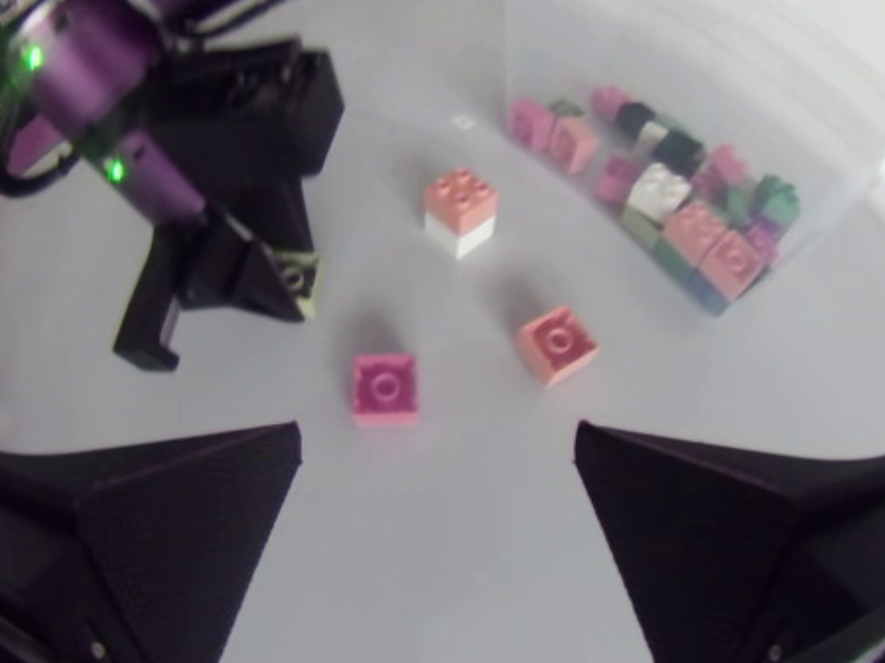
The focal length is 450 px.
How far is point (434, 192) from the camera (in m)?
0.258
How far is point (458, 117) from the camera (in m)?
0.362
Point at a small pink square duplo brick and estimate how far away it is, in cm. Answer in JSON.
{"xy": [385, 387], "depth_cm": 21.9}
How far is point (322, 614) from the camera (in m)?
0.175
